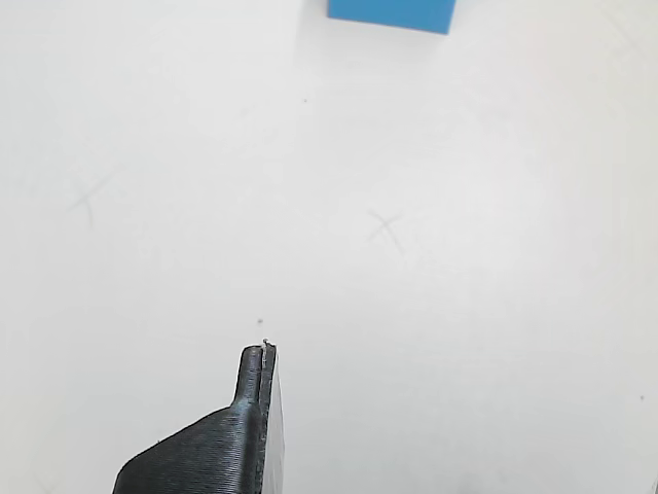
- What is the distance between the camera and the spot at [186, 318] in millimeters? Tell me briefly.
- Roughly 221 mm.
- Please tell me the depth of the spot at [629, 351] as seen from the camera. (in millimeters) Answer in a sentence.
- Its depth is about 227 mm.
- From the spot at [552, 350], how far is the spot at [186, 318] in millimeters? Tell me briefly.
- About 120 mm, straight-line.
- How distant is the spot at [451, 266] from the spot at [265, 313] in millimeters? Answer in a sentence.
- They're about 63 mm apart.
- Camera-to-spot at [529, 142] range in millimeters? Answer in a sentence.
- I'd say 257 mm.
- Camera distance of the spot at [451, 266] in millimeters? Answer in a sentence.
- The camera is 235 mm from the spot at [451, 266].
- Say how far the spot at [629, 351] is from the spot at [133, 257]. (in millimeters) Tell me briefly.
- approx 173 mm
